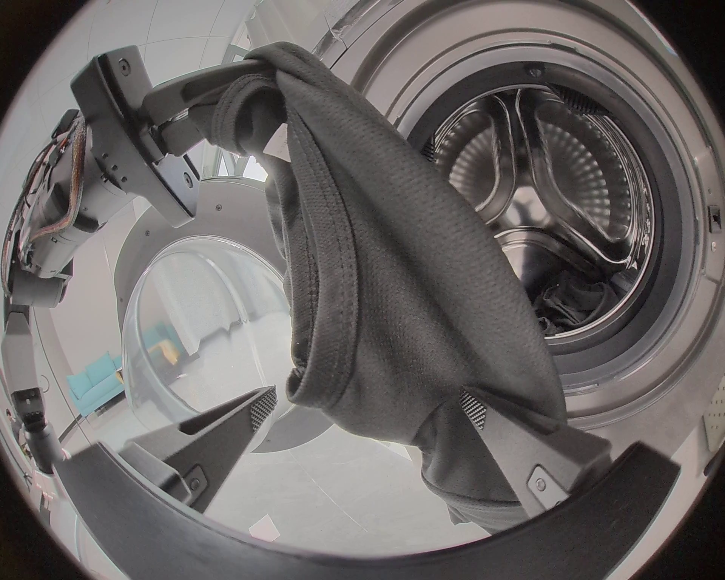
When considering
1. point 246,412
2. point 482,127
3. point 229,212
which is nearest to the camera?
point 246,412

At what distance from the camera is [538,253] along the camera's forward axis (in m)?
0.315

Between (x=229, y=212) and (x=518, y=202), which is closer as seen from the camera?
(x=229, y=212)

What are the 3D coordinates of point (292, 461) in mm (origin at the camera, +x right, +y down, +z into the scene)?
(-211, 515, 447)

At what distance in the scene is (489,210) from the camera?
13.64 inches

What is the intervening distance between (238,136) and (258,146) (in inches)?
0.42

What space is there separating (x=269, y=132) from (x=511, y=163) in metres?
0.426

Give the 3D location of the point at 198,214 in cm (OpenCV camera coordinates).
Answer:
(-20.5, -9.3, 19.0)

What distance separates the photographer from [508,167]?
0.283 metres

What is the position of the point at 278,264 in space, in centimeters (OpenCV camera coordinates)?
(-9.9, -3.0, 22.0)

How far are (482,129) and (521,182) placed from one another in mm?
141

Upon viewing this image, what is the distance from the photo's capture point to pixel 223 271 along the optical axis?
0.225 meters

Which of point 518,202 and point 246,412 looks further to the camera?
point 518,202

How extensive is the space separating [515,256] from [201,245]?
22.17 inches

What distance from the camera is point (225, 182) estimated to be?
19.2 cm

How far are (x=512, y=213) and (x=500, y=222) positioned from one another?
0.034 meters

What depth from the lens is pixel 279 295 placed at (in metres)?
0.231

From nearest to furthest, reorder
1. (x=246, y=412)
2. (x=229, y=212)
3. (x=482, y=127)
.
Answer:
(x=246, y=412)
(x=229, y=212)
(x=482, y=127)

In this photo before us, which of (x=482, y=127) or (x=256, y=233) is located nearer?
(x=256, y=233)

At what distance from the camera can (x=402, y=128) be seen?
0.146m

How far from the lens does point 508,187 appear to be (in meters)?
0.298

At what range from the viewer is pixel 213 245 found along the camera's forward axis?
0.672ft

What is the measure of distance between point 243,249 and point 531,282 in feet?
1.792
